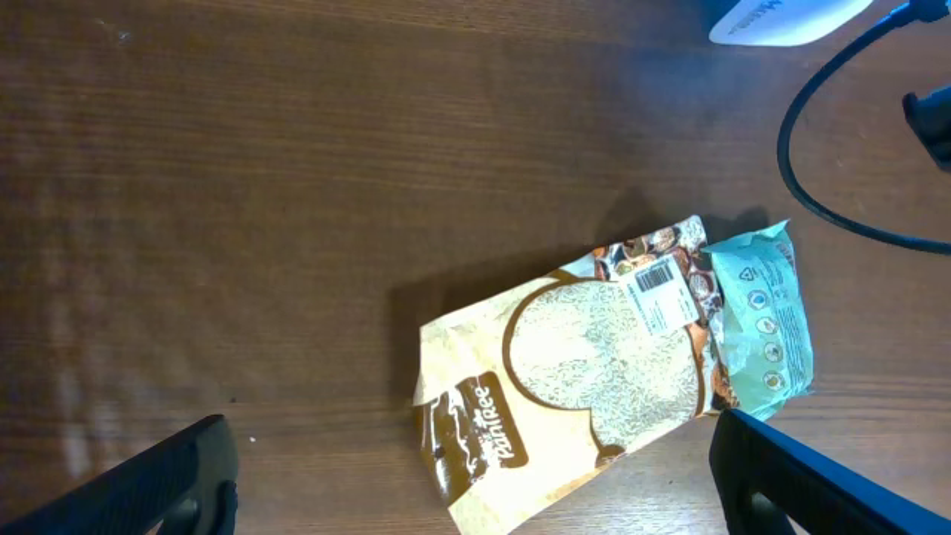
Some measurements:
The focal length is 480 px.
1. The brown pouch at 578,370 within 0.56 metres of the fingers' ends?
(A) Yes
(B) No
A
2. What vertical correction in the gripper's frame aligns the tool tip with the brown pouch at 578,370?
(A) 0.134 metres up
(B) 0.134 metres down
B
